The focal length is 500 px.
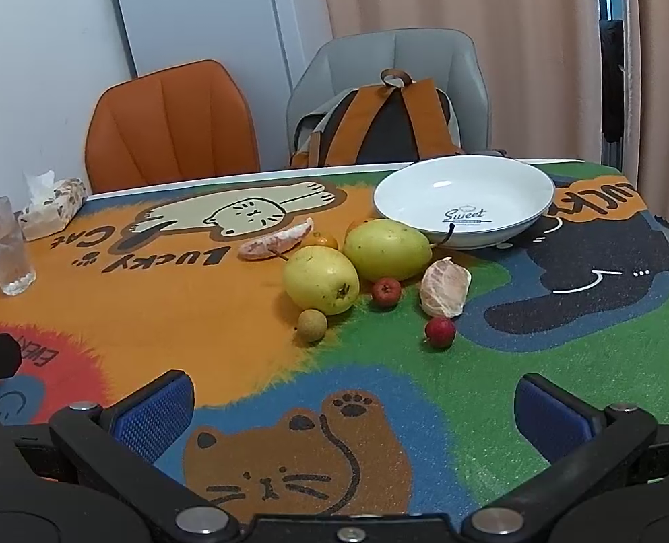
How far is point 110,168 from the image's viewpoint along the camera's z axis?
4.073 feet

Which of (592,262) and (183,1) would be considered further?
(183,1)

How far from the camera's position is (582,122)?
158.6 cm

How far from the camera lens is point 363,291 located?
0.478 meters

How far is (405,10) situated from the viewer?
1.538m

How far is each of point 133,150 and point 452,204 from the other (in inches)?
39.97

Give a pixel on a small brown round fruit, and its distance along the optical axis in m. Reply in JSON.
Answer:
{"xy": [311, 323], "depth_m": 0.420}

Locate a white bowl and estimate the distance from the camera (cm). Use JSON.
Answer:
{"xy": [464, 201], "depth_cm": 58.5}

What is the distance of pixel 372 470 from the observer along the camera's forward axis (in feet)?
1.013

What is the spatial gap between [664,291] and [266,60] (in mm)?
1183

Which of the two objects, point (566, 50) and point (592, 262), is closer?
point (592, 262)

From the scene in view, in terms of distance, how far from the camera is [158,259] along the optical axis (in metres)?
0.617

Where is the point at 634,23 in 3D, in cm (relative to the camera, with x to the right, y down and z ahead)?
(100.6, -83.0, 131.4)

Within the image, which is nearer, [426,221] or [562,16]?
[426,221]

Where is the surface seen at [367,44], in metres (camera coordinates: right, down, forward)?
(0.074, -0.524, 1.079)

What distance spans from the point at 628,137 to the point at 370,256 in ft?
5.182

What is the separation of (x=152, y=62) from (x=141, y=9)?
0.555ft

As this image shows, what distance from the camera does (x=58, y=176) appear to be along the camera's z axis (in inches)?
44.34

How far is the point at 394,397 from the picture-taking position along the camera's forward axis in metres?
0.360
